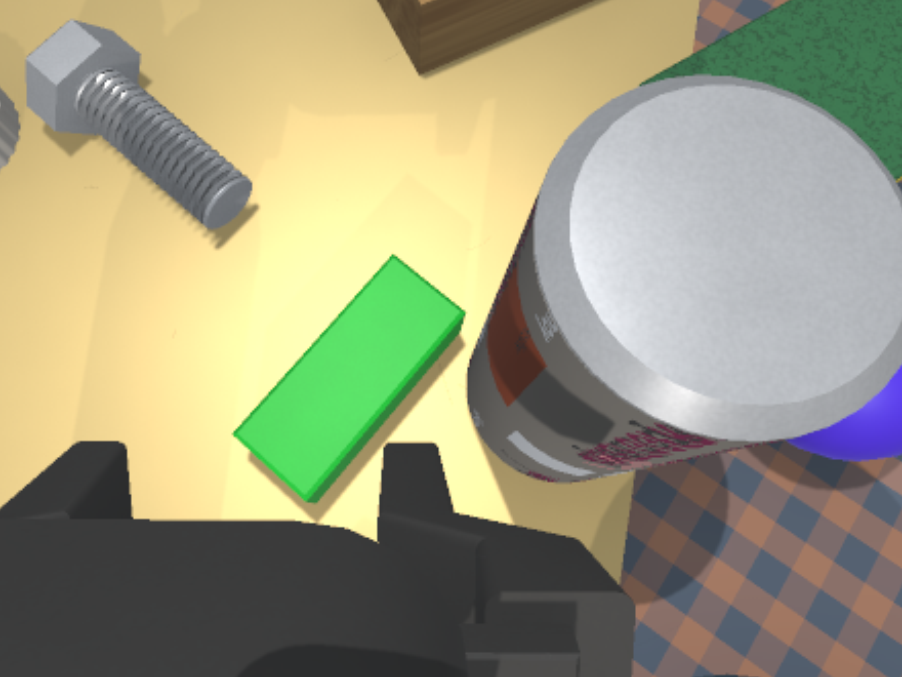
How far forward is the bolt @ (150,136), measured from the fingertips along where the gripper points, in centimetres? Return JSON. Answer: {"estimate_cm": 10.2}
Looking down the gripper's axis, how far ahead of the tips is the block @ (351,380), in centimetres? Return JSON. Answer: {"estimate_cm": 6.5}
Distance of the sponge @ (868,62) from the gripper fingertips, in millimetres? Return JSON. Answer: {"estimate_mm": 208}
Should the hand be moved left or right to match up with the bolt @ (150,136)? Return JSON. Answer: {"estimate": "left"}
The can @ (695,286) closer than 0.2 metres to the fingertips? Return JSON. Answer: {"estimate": true}
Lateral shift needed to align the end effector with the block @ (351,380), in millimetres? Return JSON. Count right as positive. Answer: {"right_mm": 12}
